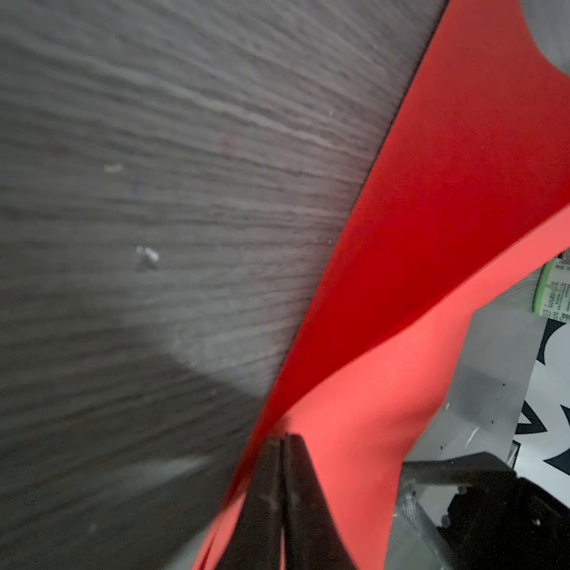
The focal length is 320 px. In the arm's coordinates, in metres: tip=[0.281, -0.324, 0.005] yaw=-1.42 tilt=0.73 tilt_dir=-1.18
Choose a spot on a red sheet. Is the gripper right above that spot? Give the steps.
Red sheet: at (519, 155)
Spot straight below the gripper: (274, 454)
Error right in the picture: about 0.061 m
Error up in the picture: about 0.080 m
Picture right, in the arm's axes = (cos(yaw), sin(yaw)) = (cos(-1.42), sin(-1.42)) = (0.150, -0.989)
Picture up, in the arm's axes = (-sin(yaw), cos(yaw)) = (0.989, 0.150)
Move = error right * picture right + error up * picture up = 0.061 * (0.150, -0.989) + 0.080 * (0.989, 0.150) = (0.088, -0.048) m
New position = tip + move = (0.281, -0.324) + (0.088, -0.048) = (0.369, -0.372) m
Length of the move = sqrt(0.088^2 + (-0.048)^2) = 0.100 m
Lined up (within 0.02 m)? 0.100 >= 0.02, so no
